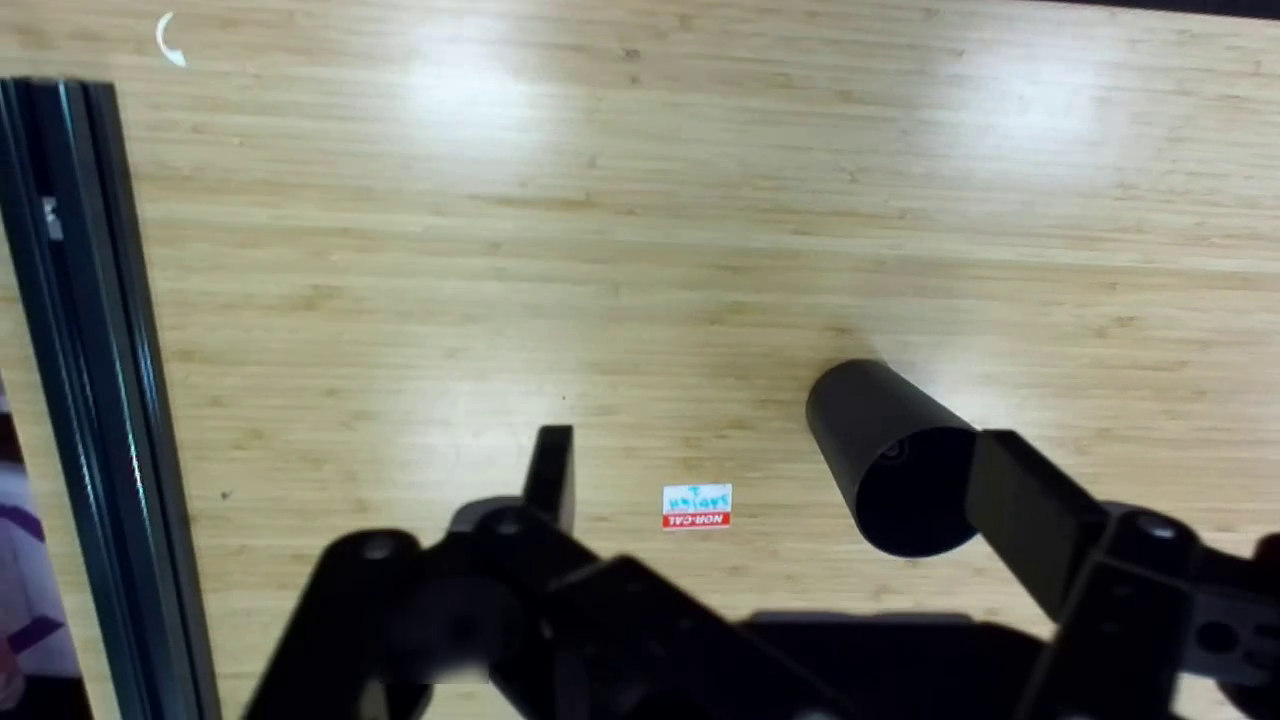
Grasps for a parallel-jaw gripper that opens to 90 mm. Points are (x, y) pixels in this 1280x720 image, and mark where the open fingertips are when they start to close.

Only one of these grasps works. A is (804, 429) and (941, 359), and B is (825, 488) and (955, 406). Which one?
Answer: B

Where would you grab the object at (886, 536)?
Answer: [[823, 483], [955, 511]]

